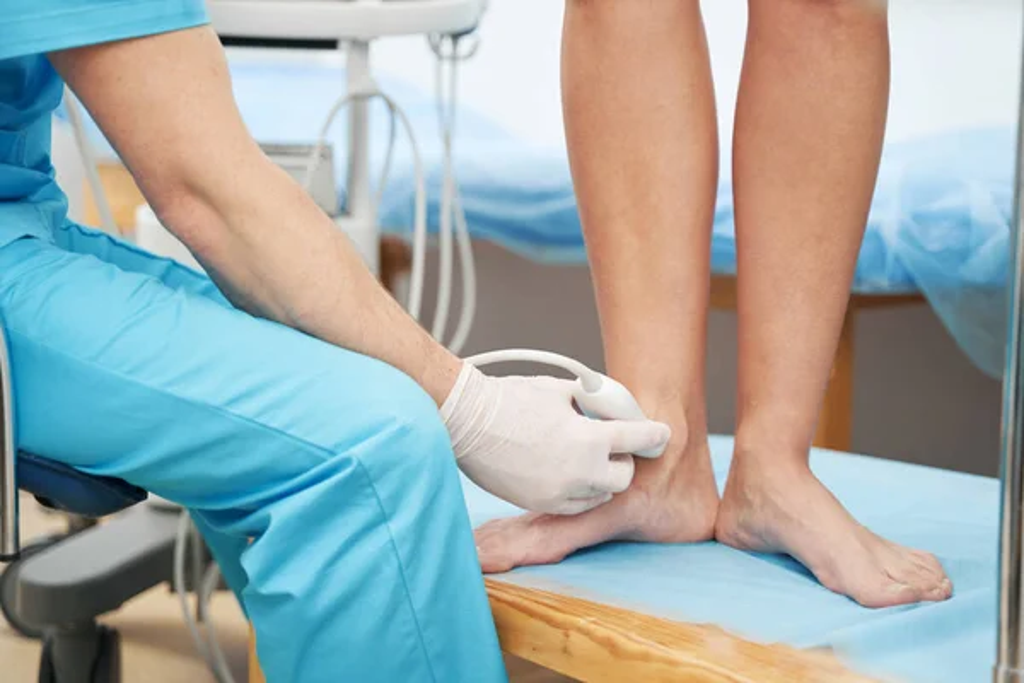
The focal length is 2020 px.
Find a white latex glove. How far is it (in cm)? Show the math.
Pixel: (541, 443)
Endpoints: (441, 412), (632, 470)
Span in the image = √((632 - 441)² + (470 - 412)²) = 200 px
Physical span ≈ 15.1 cm
Depth = focal length · physical span / span in the image = 2020 · 15.1 / 200 = 152.5 cm
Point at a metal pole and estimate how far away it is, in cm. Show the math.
Pixel: (360, 157)
Endpoints: (357, 41), (374, 272)
Span in the image = √((374 - 357)² + (272 - 41)²) = 232 px
Physical span ≈ 26.8 cm
Depth = focal length · physical span / span in the image = 2020 · 26.8 / 232 = 233.3 cm
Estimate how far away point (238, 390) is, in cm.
140.7
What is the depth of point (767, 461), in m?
1.626
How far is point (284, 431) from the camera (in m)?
1.405
